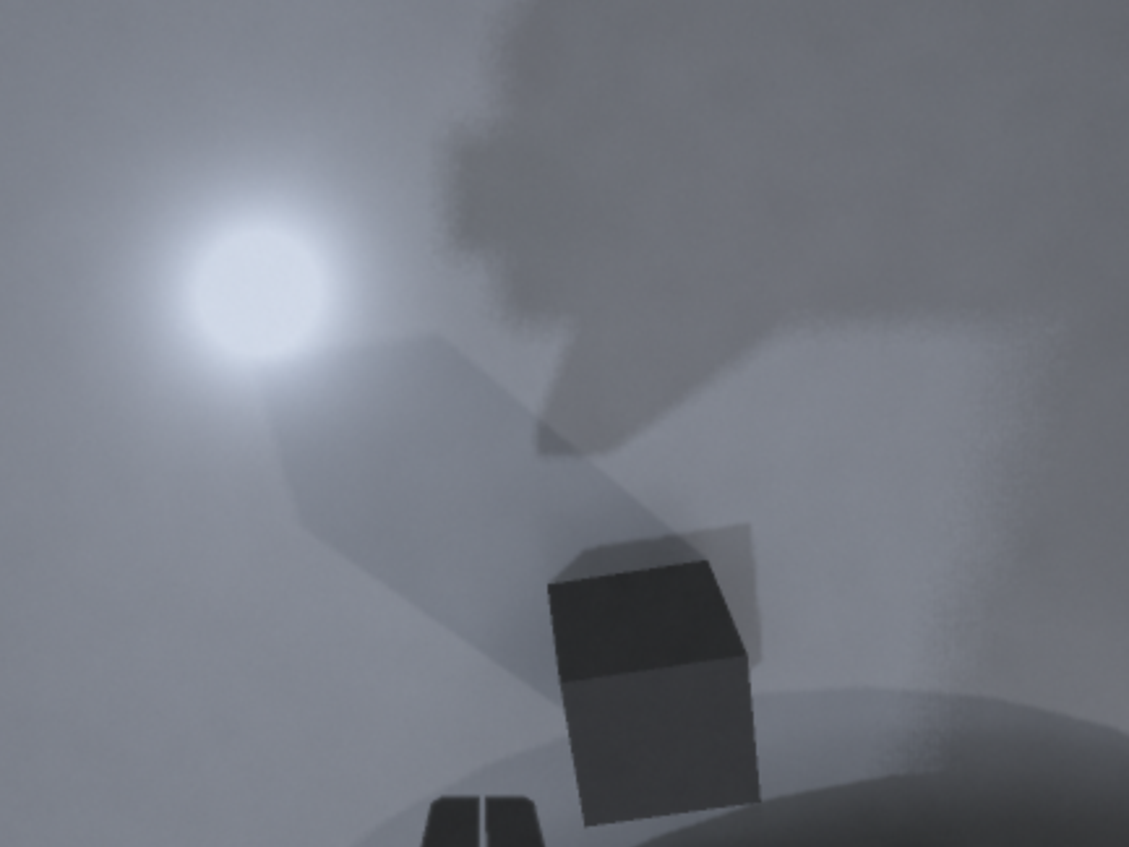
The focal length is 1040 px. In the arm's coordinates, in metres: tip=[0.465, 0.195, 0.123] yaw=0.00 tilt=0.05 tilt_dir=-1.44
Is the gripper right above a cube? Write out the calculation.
Cube: pixel (655, 694)
Going straight down, the gripper lands at: (478, 535)
Offset right in the image ≈ 0.026 m
Offset up in the image ≈ -0.012 m
Image right, in the arm's axes = (cos(yaw), sin(yaw)) = (cos(0.00), sin(0.00)) = (1.000, 0.000)
Image up, in the arm's axes = (-sin(yaw), cos(yaw)) = (0.000, 1.000)
Move = offset right × image right + offset up × image up = 0.026 × (1.000, 0.000) + (-0.012) × (0.000, 1.000) = (0.026, -0.012) m
Target = tip + move = (0.465, 0.195) + (0.026, -0.012) = (0.491, 0.183) m
Distance to move = √(0.026² + (-0.012)²) = 0.029 m
Lined up (within 0.02 m)? 0.029 ≥ 0.02, so no
